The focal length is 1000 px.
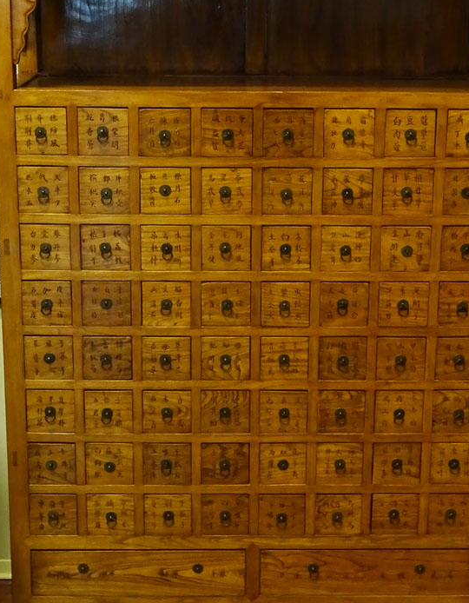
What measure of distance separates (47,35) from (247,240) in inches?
38.6

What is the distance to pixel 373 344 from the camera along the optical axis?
2748 mm

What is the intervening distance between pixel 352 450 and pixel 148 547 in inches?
25.4

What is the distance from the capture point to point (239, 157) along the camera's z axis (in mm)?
2602

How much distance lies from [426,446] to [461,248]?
57 cm

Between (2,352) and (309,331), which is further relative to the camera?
(2,352)

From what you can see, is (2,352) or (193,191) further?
(2,352)

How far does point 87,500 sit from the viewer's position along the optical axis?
2.86 metres

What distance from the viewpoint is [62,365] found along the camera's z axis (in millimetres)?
2762

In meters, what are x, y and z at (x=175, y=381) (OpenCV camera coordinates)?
(-0.16, 0.22, 2.77)

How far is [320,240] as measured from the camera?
2664 millimetres

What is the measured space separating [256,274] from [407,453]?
2.23 feet

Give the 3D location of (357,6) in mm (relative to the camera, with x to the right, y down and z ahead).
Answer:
(379, -909, 3049)

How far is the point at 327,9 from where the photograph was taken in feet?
10.0

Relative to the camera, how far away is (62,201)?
8.67 ft

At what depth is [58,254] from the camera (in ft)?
8.78

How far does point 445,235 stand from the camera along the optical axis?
2.67 meters

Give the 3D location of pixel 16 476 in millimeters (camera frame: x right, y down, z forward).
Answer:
(-609, 490, 2831)

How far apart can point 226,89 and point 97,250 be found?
1.80 ft

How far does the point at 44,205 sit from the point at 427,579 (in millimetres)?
1530
